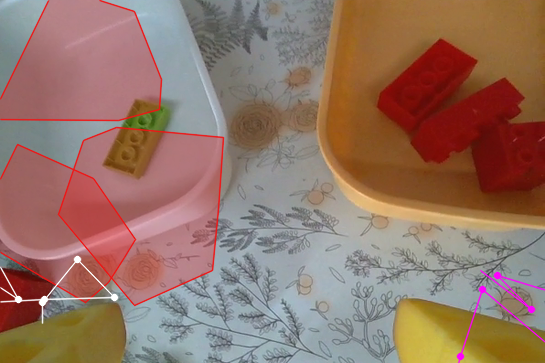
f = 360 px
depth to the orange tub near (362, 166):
261 mm
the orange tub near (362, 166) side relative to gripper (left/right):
right
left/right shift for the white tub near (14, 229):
left: 155 mm
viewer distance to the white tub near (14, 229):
227 mm
